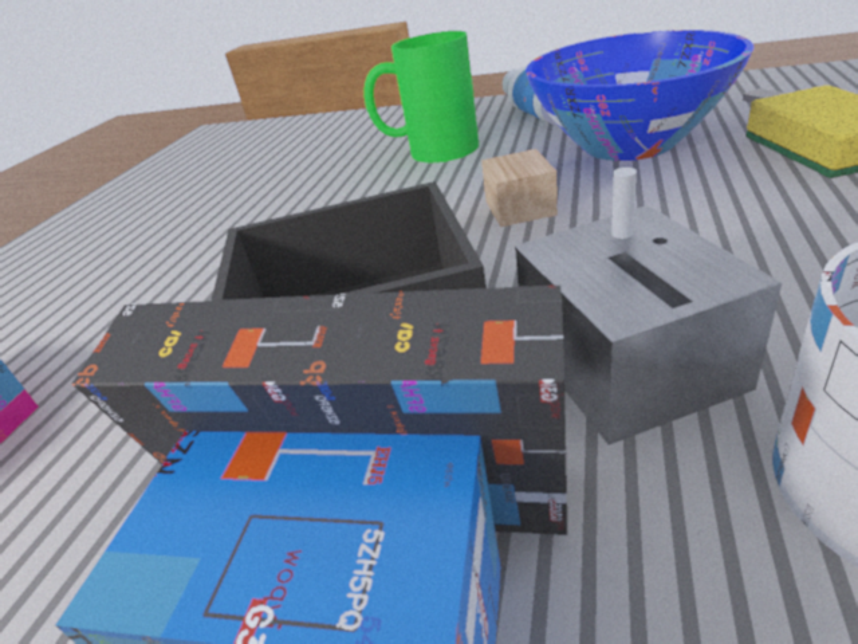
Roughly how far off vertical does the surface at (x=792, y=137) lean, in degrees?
about 0 degrees
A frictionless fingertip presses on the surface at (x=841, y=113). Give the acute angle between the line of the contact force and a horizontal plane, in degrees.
about 90 degrees
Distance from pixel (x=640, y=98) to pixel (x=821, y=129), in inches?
about 5.1 inches
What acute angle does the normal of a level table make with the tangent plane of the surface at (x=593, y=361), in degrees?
about 0 degrees
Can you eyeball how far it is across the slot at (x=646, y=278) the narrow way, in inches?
about 0.4 inches
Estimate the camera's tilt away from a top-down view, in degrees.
about 55 degrees
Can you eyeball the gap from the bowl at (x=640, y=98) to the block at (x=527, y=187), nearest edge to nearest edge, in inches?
about 1.6 inches
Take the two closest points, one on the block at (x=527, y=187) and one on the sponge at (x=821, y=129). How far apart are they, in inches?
about 7.6 inches
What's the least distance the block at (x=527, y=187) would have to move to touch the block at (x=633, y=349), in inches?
about 4.9 inches
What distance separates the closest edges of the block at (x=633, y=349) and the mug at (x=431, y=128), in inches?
about 11.4 inches
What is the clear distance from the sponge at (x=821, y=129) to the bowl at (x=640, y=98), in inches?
about 1.0 inches
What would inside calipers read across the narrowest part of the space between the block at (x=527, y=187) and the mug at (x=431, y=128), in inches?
about 4.3 inches
